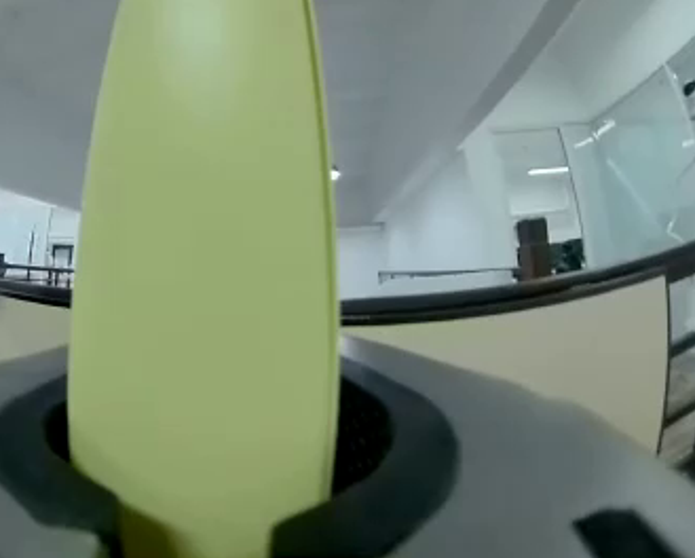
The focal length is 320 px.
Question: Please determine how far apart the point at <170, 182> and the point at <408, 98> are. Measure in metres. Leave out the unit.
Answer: 3.98

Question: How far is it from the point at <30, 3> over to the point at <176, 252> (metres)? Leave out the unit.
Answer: 3.89

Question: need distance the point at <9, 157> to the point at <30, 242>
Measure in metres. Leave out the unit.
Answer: 1.67

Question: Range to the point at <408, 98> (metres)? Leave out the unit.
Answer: 3.41

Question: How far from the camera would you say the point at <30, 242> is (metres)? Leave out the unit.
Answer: 3.81

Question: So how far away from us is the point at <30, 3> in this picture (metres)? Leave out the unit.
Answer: 1.18

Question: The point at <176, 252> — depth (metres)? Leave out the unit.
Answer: 0.06

